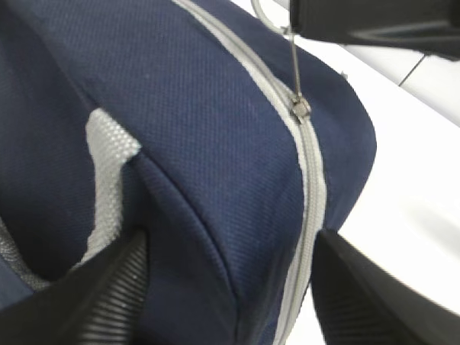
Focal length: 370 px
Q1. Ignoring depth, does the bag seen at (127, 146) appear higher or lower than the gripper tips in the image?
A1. higher

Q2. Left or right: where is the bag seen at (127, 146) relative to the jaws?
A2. left

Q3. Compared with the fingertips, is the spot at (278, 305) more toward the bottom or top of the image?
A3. bottom

